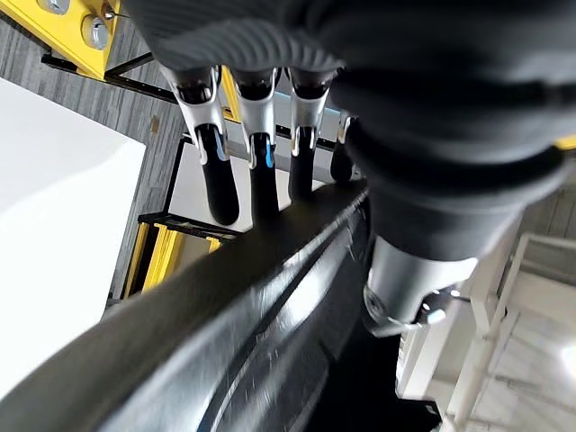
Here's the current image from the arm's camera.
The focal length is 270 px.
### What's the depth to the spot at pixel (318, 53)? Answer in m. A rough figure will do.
0.07 metres

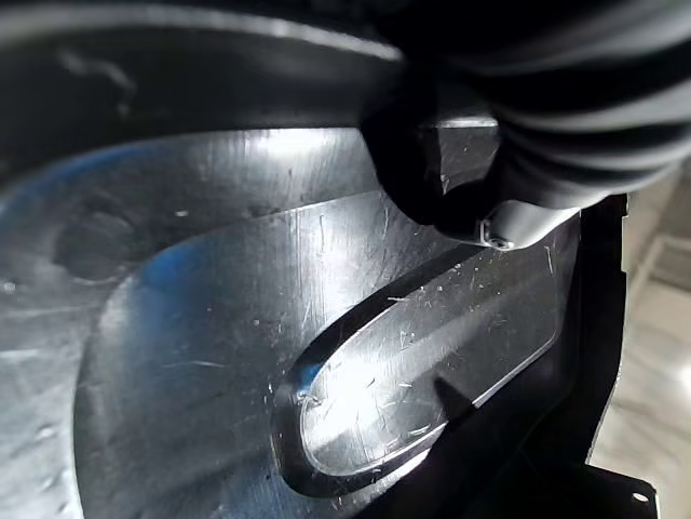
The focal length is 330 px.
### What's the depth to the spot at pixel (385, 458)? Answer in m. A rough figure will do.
0.12 metres

